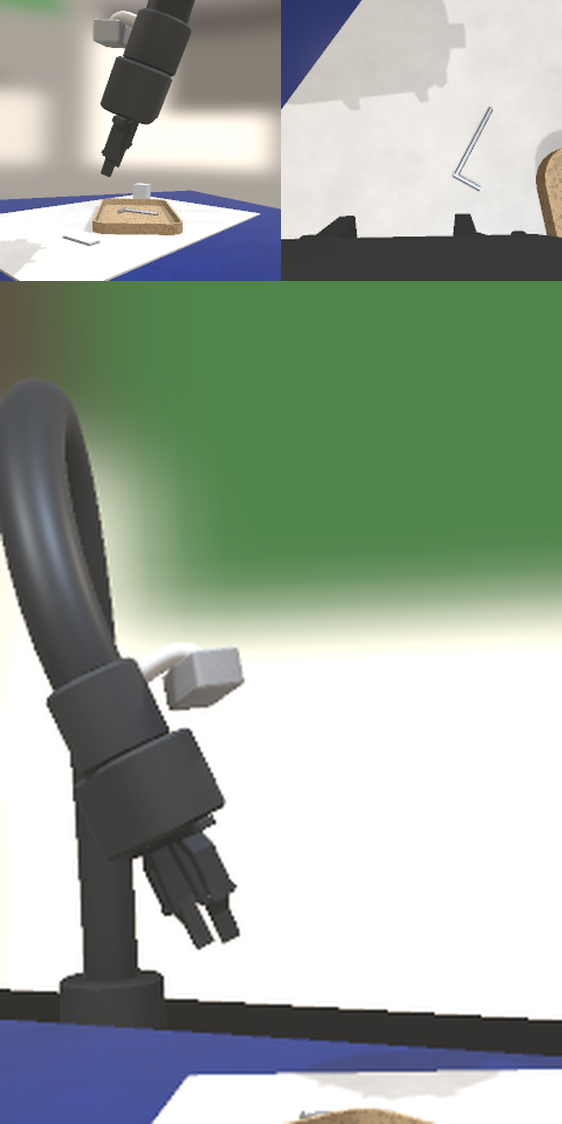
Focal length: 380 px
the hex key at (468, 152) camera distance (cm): 25.1
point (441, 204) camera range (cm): 24.5
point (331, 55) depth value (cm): 26.2
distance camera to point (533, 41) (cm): 27.6
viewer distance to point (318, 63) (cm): 26.0
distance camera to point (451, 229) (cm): 24.1
